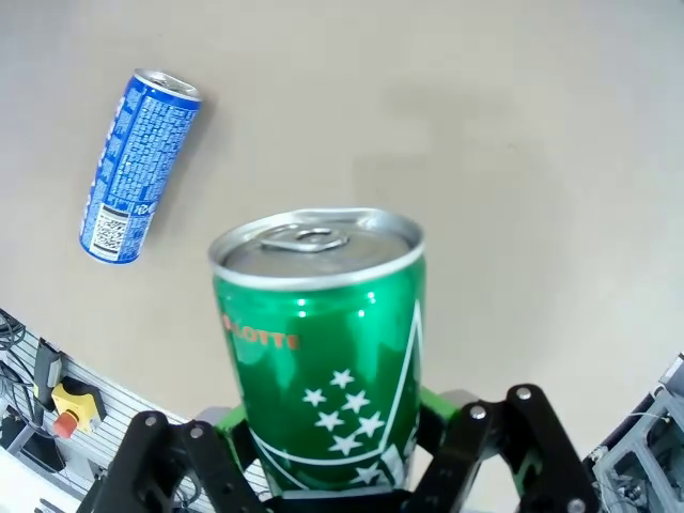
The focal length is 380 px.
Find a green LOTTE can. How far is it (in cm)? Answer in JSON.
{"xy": [319, 288], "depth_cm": 8.2}
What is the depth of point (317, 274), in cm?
8.9
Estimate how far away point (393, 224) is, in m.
0.12
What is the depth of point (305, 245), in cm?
10.5
